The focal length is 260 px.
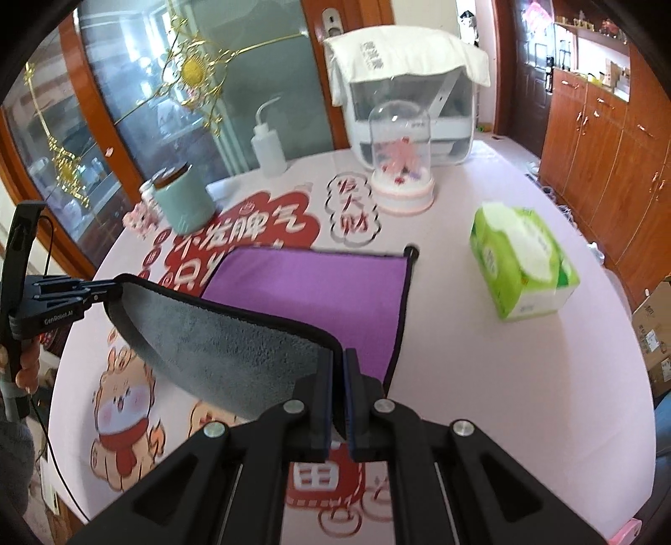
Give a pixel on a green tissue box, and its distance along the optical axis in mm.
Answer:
(522, 268), 206 mm

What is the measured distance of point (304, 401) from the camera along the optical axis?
0.263 ft

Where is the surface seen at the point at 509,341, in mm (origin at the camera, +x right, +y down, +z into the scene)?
(195, 59, 236)

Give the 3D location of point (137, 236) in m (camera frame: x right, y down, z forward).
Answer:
(-0.551, -0.146, 0.546)

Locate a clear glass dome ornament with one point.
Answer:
(401, 159)

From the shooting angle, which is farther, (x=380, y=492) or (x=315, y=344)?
(x=380, y=492)

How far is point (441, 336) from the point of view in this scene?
10.20 inches

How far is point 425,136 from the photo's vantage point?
0.304 m

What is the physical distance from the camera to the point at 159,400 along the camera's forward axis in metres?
0.261

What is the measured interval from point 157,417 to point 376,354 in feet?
0.970

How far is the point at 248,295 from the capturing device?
336 millimetres

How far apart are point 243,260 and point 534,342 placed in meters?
0.417

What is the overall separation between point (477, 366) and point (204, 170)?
0.798 metres

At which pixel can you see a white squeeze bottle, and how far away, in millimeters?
(269,147), 500 millimeters

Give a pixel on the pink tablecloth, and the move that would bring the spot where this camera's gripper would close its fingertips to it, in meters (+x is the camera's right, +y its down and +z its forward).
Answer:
(482, 356), offset (0.155, 0.036, 0.105)

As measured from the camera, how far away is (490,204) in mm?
270

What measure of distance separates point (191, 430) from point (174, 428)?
29mm

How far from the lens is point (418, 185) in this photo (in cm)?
35.8

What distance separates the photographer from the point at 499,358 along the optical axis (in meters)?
0.228

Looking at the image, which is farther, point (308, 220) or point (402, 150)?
point (308, 220)

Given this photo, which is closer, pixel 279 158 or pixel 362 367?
pixel 362 367
